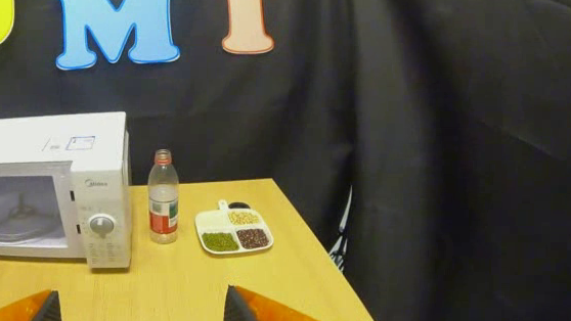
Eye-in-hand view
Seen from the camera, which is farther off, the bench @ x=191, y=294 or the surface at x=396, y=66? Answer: the surface at x=396, y=66
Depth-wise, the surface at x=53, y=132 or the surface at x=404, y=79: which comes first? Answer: the surface at x=53, y=132
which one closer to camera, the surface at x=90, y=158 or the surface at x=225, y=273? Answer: the surface at x=90, y=158
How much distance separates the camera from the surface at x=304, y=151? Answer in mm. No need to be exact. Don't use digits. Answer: one thousand forty millimetres
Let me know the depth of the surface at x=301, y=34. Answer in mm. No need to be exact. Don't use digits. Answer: nine hundred twenty-one millimetres
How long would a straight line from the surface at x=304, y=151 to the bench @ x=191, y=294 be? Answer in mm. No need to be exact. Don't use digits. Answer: six hundred thirty-nine millimetres
